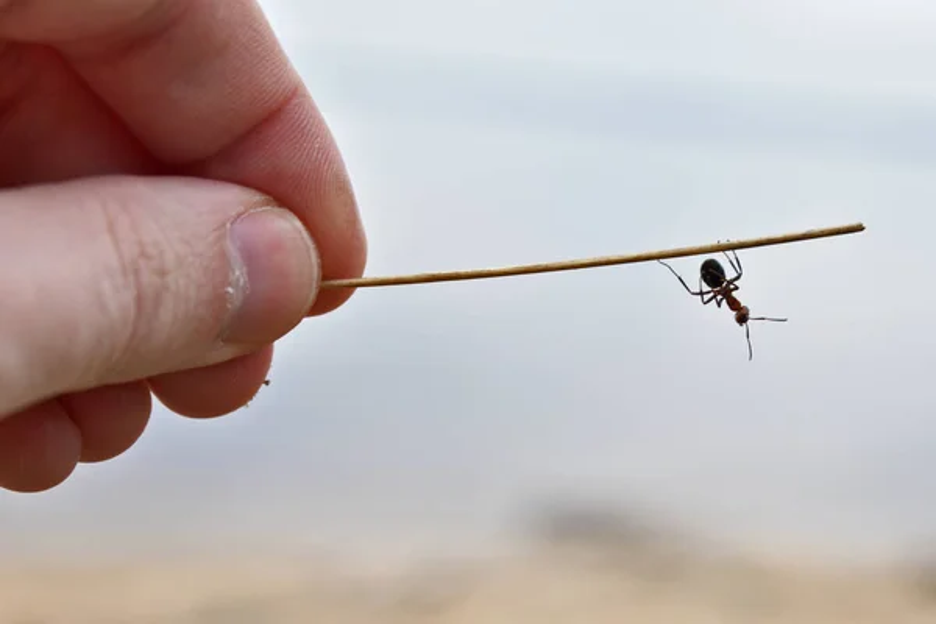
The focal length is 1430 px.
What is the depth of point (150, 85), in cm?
17.0
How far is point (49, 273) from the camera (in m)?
0.14
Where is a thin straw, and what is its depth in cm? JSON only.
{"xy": [593, 261], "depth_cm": 15.1}
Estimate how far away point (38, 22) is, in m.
0.15
